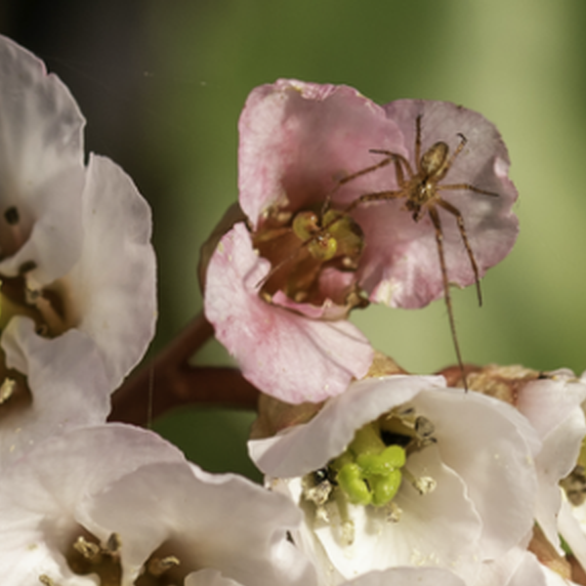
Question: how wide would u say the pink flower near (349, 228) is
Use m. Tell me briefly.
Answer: 0.020 m, roughly.

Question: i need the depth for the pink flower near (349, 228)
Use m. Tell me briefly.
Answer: Depth: 0.113 m.

